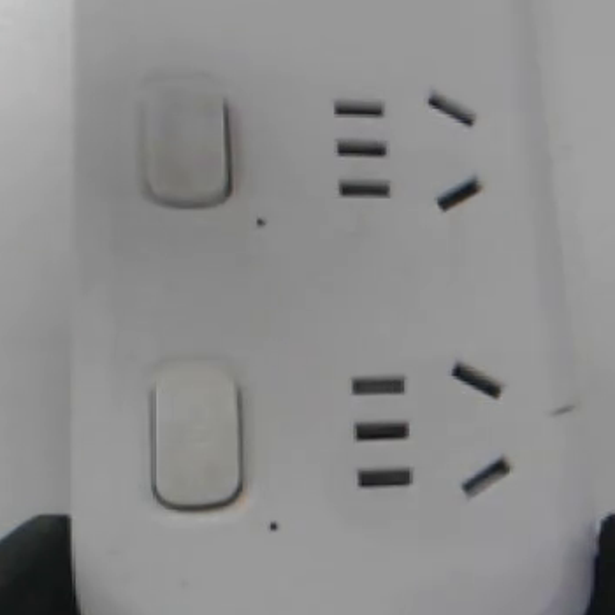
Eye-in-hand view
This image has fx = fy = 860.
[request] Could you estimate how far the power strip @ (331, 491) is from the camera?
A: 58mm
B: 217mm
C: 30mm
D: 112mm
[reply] D
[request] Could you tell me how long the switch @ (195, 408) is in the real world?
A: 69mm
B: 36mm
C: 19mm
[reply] C
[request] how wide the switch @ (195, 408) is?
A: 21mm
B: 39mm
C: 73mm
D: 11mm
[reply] D
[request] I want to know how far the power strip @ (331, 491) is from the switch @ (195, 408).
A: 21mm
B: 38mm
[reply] A
